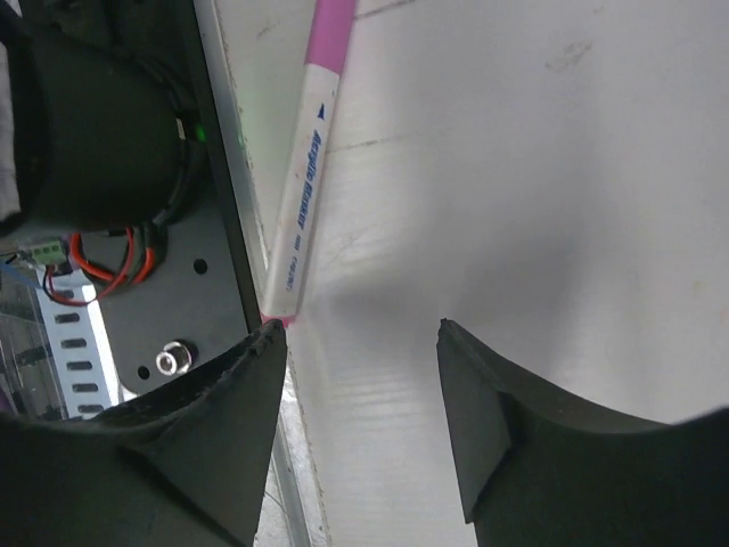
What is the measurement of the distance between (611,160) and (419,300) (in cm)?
7.4

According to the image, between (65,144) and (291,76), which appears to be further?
(291,76)

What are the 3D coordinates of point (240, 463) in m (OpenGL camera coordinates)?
(-0.026, -0.039, -0.092)

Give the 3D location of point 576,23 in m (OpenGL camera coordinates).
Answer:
(0.062, 0.074, -0.129)

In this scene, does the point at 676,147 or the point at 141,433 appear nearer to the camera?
the point at 141,433

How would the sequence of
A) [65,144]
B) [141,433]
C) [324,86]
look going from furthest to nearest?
[324,86] > [65,144] > [141,433]

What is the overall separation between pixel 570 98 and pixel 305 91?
83 mm

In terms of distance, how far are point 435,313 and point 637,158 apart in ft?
0.26

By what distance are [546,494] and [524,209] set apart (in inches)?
3.88

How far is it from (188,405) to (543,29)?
0.14 metres

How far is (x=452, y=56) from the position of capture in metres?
0.14

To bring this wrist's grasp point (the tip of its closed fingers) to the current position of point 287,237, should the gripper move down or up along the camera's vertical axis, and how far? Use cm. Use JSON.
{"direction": "up", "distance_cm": 3.1}

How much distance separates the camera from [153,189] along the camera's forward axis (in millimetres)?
152

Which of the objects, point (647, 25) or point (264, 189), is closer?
point (647, 25)

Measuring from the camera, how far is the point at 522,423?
0.07 meters

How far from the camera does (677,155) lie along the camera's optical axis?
128mm

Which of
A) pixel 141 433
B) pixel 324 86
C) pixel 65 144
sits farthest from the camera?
pixel 324 86

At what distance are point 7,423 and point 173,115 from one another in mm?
142

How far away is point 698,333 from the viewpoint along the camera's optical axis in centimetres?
13.4

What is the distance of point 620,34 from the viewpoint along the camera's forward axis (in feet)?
0.41

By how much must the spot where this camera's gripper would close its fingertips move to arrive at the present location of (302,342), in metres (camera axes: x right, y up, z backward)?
(-0.023, -0.008, -0.021)

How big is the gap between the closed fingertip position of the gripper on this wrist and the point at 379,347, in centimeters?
1.6

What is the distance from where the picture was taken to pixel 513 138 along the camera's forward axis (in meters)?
0.14

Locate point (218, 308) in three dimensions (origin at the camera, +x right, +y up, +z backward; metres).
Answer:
(-0.057, -0.012, -0.172)

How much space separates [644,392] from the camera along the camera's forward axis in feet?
0.46

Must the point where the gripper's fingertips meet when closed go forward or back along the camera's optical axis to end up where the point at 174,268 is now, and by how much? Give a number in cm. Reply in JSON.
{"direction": "forward", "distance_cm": 2.5}

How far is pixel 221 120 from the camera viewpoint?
0.16 meters
